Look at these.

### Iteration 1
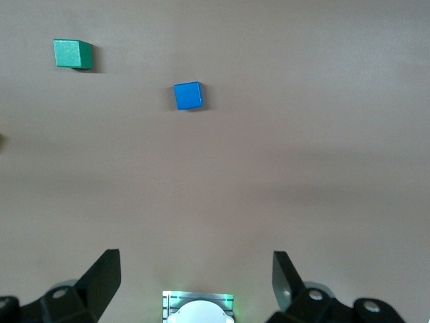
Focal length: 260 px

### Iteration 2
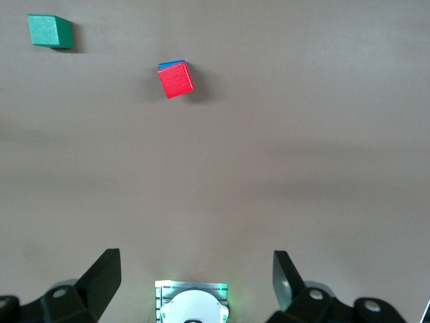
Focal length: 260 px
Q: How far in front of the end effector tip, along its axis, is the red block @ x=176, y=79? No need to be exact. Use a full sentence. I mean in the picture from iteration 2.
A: Looking down the gripper's axis, the fingertips are behind the red block @ x=176, y=79 by 32 cm.
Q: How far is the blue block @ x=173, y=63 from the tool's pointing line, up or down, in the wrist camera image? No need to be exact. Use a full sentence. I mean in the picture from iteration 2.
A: According to the wrist camera, the blue block @ x=173, y=63 sits relative to the claw's center line at 20 cm up.
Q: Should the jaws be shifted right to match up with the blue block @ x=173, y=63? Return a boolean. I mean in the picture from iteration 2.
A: false
